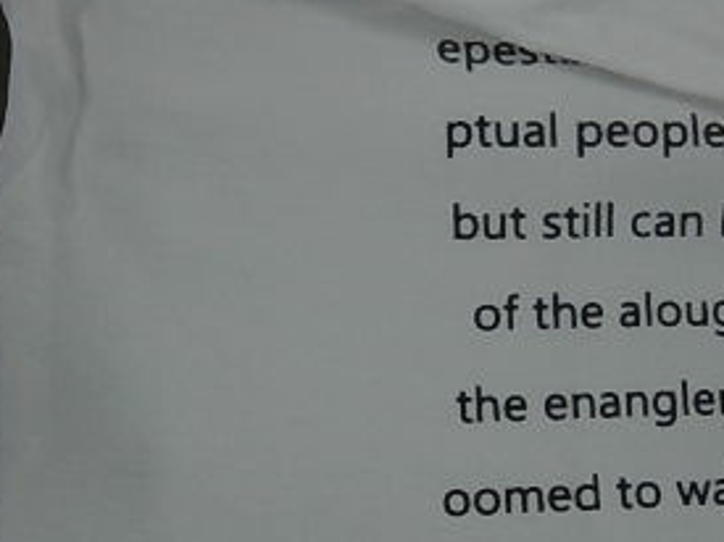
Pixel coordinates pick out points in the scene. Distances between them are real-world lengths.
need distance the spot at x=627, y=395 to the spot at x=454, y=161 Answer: Roughly 72 millimeters
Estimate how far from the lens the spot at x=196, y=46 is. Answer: Roughly 298 millimeters
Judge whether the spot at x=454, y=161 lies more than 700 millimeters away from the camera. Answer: No
